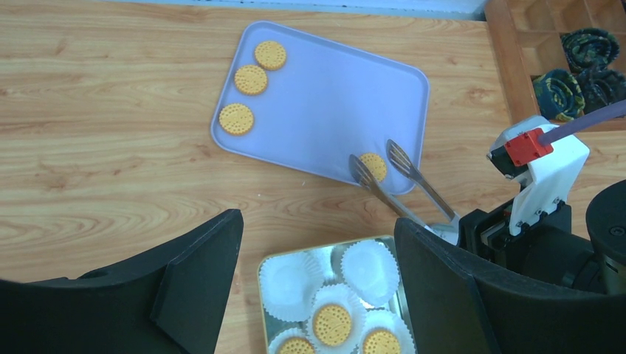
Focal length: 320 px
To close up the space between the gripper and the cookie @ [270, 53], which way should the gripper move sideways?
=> Left.
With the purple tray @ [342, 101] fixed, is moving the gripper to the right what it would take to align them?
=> Yes.
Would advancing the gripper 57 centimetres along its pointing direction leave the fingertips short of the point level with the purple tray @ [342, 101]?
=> No.
